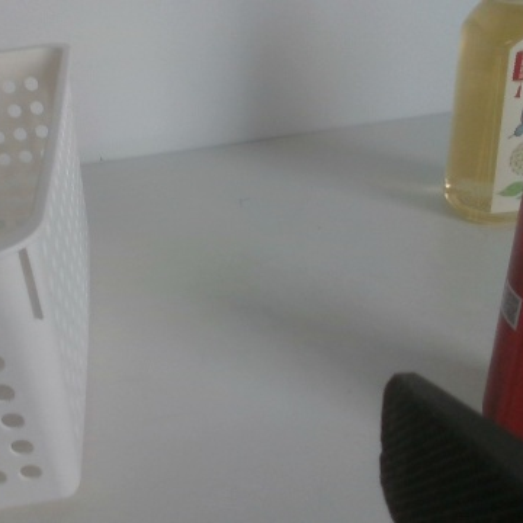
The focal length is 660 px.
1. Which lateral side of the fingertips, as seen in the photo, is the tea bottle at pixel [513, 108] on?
right
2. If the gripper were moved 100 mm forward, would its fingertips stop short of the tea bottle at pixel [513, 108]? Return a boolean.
true
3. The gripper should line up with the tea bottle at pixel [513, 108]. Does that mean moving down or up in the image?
up
